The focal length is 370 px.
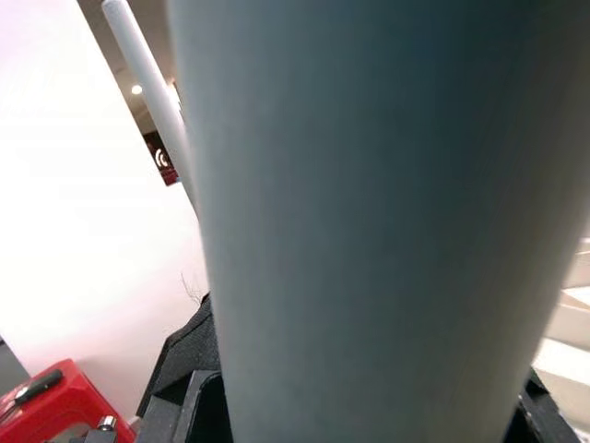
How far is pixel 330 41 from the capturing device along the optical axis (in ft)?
0.145

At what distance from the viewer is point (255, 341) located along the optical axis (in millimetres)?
60

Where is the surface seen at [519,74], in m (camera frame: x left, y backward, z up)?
(-0.026, -0.043, 0.017)

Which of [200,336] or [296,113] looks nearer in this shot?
[296,113]

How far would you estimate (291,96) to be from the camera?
0.047 metres

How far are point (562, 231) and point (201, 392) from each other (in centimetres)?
6.0

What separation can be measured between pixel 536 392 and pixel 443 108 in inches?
2.11

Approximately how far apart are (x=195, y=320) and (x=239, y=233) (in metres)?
0.033

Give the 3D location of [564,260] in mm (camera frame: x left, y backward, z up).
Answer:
(-39, -53, -6)

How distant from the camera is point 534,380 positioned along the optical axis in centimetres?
6.6

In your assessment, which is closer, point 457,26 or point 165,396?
point 457,26

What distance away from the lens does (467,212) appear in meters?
0.047

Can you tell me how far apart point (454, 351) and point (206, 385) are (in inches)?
1.61

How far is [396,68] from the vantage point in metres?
0.043

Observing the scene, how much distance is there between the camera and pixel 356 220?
4.8 cm

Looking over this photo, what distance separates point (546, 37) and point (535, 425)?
0.190 feet

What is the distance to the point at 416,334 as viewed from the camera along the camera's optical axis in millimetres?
53

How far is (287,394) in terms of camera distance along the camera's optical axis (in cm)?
6.1

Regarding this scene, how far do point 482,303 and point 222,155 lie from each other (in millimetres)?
42

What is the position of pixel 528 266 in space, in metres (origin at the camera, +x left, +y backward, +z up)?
(-0.032, -0.050, -0.006)
